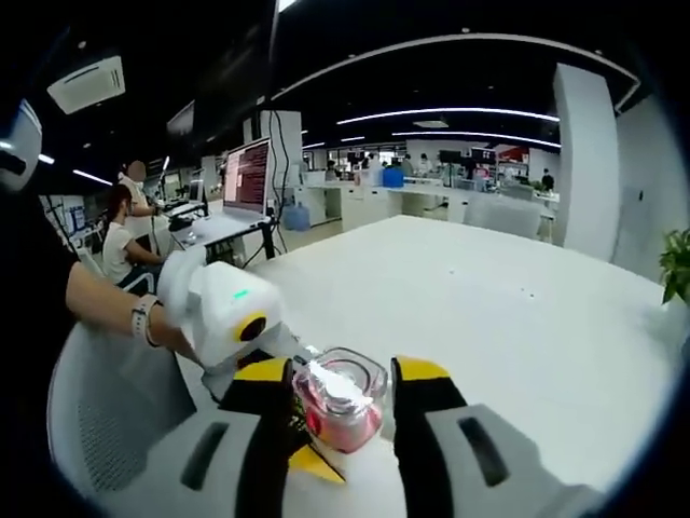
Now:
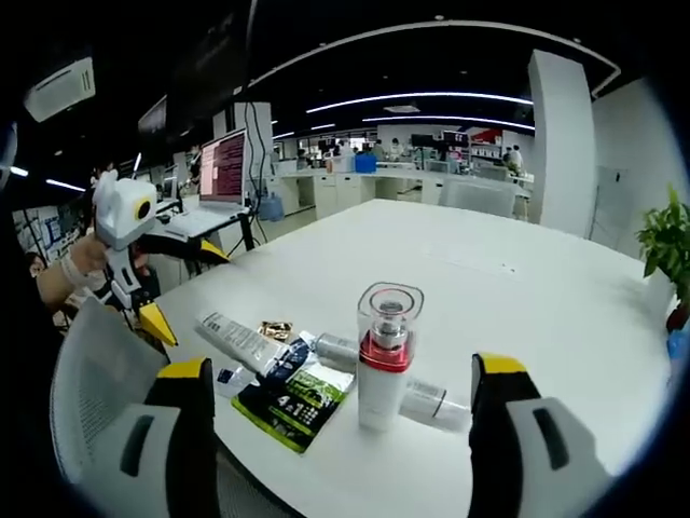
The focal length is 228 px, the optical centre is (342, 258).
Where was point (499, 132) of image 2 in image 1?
[526, 149]
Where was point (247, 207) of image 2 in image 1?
[268, 217]
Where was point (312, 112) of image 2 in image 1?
[342, 124]
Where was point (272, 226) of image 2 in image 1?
[294, 236]
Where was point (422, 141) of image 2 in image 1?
[450, 158]
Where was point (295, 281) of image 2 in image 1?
[311, 294]
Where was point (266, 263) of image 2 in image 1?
[285, 274]
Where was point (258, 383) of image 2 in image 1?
hidden
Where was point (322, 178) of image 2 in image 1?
[350, 191]
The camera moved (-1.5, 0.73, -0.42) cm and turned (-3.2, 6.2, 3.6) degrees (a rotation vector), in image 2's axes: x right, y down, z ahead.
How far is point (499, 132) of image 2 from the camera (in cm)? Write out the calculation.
Match in image 1: (526, 149)
Lens distortion: too large to triangulate
Depth ≈ 376.9 cm
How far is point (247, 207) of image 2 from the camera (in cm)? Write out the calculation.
Match in image 1: (268, 217)
Lens distortion: too large to triangulate
Depth ≈ 60.1 cm
